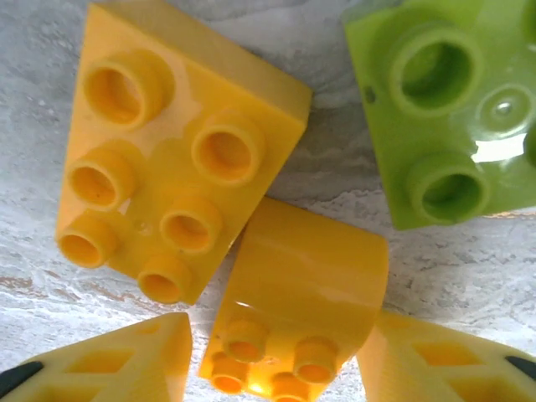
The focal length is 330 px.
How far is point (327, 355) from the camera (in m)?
0.071
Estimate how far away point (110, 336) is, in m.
0.075
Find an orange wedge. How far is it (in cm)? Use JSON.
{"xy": [167, 160], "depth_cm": 5.0}
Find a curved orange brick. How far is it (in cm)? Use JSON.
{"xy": [310, 276], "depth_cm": 6.7}
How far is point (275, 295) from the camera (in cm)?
6.7
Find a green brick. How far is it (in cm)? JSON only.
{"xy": [452, 100], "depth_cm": 3.7}
